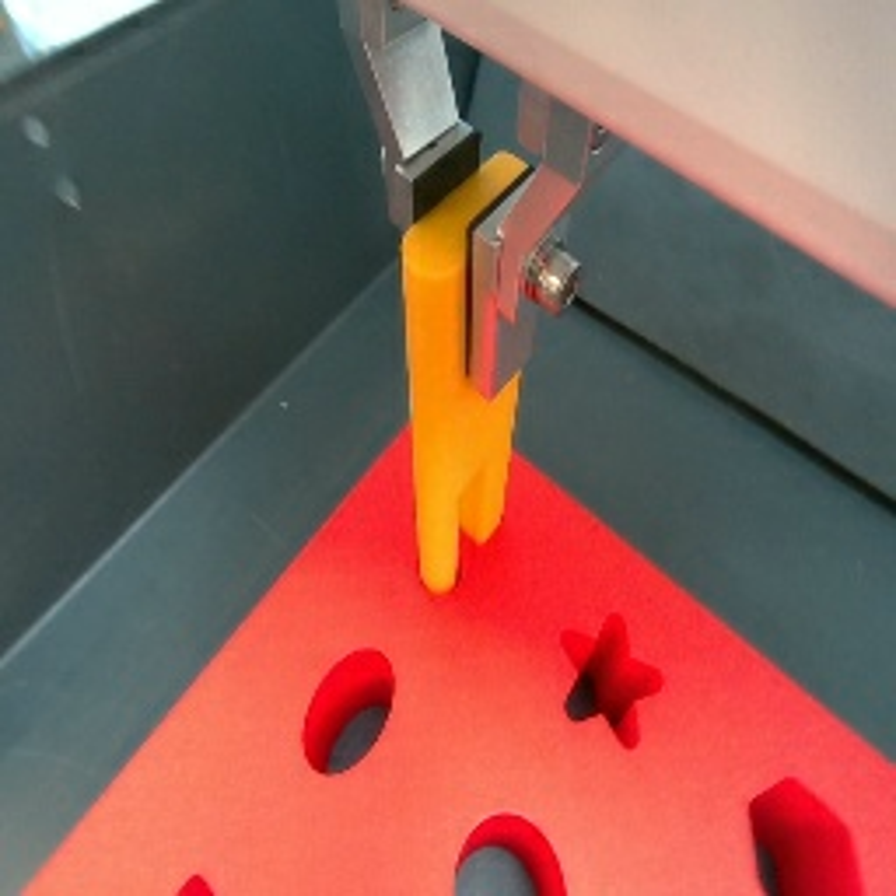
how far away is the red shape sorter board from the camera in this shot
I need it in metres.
0.175

